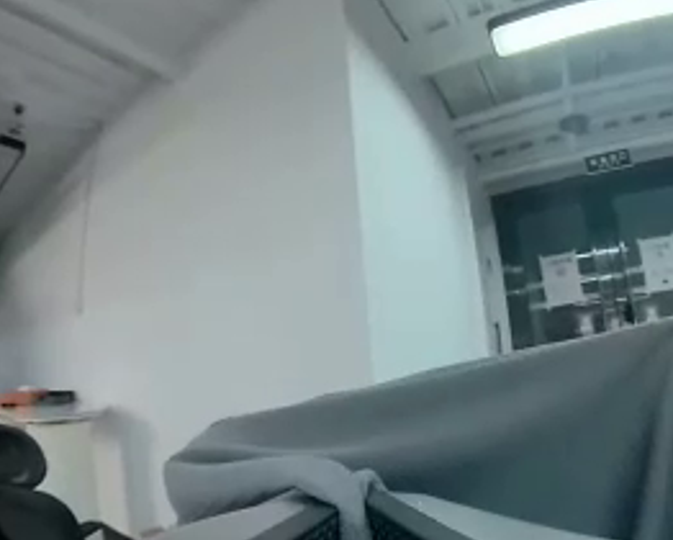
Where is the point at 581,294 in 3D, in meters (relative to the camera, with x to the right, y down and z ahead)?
(2.102, 0.184, 2.980)

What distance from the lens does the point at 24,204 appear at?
3.33 metres

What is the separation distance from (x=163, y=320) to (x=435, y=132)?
67.64 inches

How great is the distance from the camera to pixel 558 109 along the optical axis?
7.228 ft

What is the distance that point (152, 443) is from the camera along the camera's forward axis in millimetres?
1536

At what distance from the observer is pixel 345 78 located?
1261 mm

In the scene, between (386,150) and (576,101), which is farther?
(576,101)

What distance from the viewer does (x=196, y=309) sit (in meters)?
1.48

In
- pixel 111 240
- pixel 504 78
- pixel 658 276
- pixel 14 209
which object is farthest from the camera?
pixel 14 209

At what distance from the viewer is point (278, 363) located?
120.1 cm

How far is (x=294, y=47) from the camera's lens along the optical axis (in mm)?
1444

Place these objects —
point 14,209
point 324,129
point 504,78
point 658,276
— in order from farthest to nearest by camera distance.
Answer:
point 14,209 → point 658,276 → point 504,78 → point 324,129

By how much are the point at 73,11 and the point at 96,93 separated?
867 millimetres

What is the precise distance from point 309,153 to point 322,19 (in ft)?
1.95

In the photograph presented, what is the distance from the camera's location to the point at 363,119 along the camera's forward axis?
1275 mm

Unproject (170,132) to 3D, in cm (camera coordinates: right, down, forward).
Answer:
(-83.6, -70.3, 185.4)

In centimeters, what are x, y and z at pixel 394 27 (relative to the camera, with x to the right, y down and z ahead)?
(29.4, -128.6, 187.5)

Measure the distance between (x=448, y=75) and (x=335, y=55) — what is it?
1.30 meters

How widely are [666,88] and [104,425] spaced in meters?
3.96

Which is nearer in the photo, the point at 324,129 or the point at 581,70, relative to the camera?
the point at 324,129

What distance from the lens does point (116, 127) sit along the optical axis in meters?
2.31

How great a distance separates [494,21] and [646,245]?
8.222ft

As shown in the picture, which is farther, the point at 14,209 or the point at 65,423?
the point at 14,209
